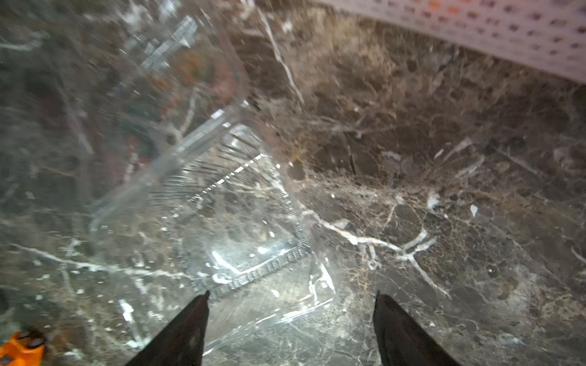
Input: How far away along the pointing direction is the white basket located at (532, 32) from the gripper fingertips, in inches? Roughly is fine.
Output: about 4 inches
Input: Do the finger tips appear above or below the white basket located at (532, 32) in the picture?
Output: below
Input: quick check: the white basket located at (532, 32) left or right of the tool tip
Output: right
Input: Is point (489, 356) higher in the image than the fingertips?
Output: no
